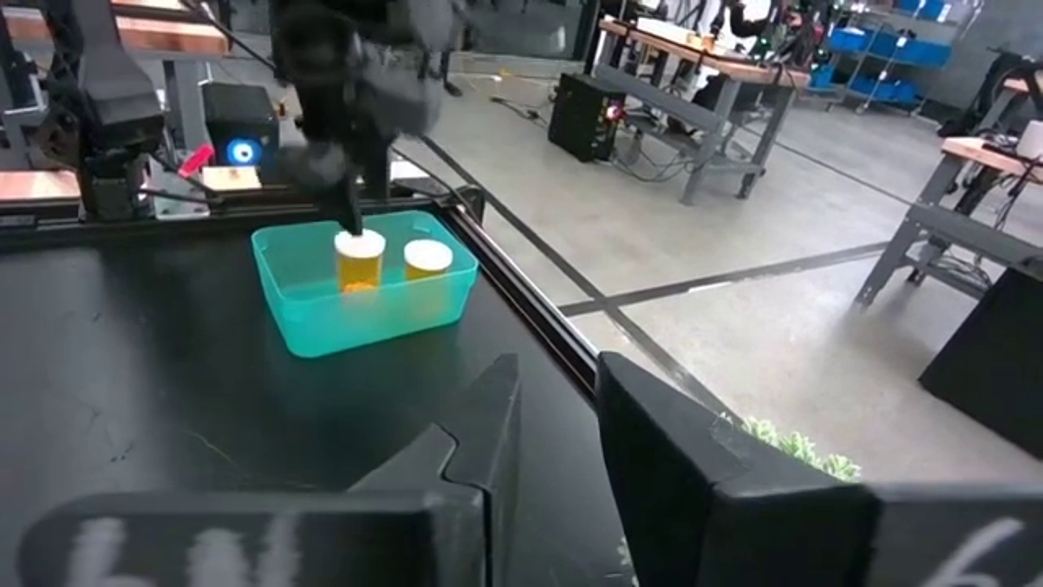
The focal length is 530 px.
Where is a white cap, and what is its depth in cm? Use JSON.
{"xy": [429, 255], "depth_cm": 50.9}
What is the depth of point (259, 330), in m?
0.475
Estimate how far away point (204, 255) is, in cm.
55.4
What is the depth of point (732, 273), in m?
2.561
